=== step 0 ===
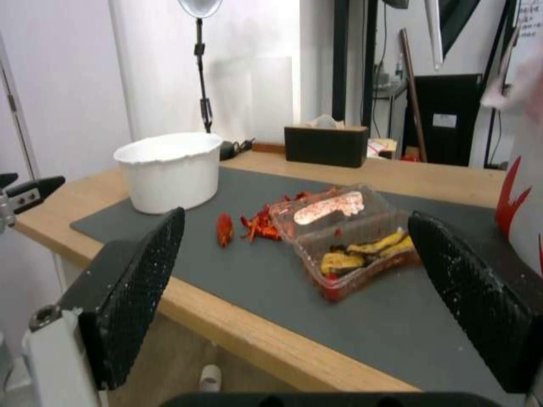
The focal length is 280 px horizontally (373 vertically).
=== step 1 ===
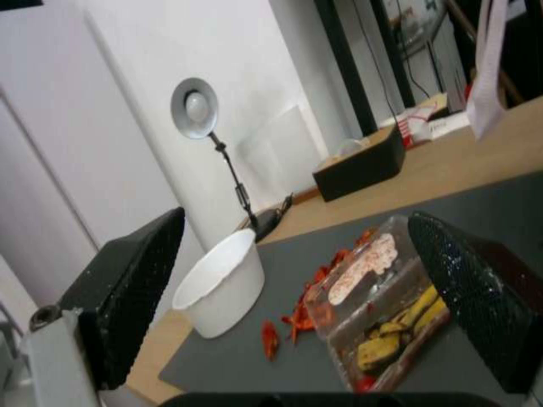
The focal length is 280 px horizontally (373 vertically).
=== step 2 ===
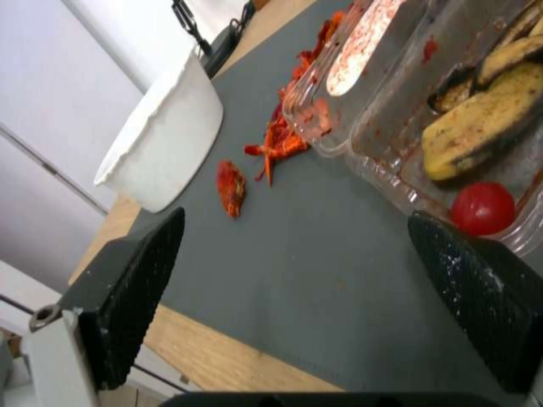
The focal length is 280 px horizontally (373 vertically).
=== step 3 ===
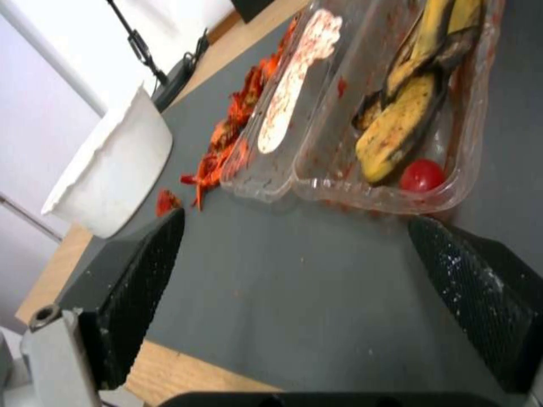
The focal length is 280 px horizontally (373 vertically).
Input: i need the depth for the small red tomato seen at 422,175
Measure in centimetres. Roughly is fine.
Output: 15
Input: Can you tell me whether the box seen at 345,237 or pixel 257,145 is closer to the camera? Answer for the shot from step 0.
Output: box seen at 345,237
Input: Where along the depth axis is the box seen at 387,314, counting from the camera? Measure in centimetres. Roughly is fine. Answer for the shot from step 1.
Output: 37
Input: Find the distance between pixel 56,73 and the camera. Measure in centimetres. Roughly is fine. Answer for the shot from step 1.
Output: 119
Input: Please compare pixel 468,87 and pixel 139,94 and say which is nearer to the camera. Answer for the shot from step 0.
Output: pixel 139,94
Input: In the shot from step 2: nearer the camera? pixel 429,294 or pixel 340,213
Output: pixel 429,294
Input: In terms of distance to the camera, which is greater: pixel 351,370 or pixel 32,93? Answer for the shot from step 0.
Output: pixel 32,93
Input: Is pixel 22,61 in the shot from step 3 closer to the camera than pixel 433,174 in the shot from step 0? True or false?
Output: False.
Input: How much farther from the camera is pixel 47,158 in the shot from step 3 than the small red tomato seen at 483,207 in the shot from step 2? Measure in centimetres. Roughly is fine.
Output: 95
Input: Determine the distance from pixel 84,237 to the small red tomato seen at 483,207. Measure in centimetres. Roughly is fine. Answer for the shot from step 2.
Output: 129
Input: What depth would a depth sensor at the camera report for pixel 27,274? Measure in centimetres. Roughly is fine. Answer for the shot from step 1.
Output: 111
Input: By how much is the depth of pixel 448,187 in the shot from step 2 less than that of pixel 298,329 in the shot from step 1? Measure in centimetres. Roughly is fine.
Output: 32
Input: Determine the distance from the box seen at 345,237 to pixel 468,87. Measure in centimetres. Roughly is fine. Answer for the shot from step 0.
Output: 249
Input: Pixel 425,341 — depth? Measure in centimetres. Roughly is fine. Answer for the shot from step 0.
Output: 29
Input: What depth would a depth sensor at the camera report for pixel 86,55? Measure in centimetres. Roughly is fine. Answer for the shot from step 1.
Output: 129
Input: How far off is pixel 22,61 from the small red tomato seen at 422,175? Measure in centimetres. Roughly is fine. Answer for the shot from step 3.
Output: 141
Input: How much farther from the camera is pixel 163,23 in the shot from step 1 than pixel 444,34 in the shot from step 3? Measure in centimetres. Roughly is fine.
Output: 91
